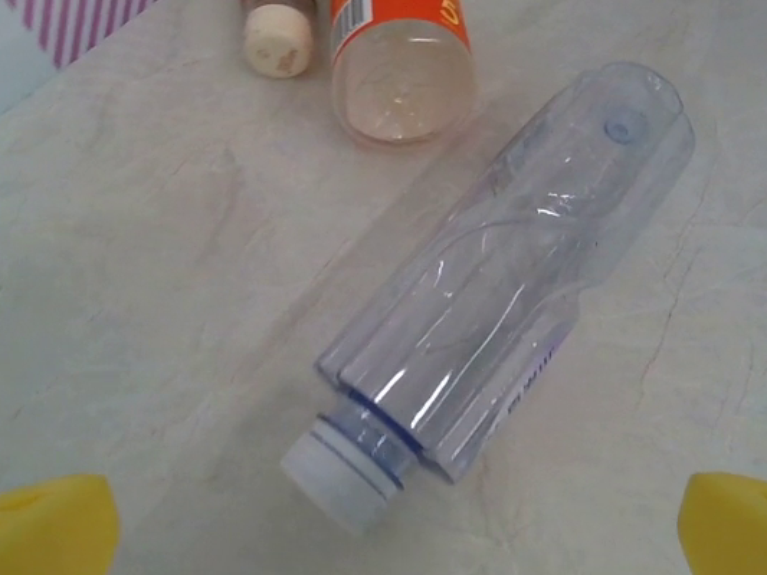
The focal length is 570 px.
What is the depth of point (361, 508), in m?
0.155
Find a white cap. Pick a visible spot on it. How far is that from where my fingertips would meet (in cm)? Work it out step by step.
Where the fingertips would meet: at (398, 505), depth ≈ 9.3 cm
White cap: at (346, 483), depth ≈ 15.4 cm
Forward = object depth - fingertip depth = 15.4 - 9.3 = 6.1 cm
Right of the fingertips ≈ -1.4 cm
Down from the fingertips ≈ 1.7 cm
Straight-line distance = sqrt(forward^2 + right^2 + down^2) = sqrt(6.1^2 + (-1.4)^2 + 1.7^2) = 6.5 cm
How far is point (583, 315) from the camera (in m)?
0.214
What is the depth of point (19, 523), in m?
0.072
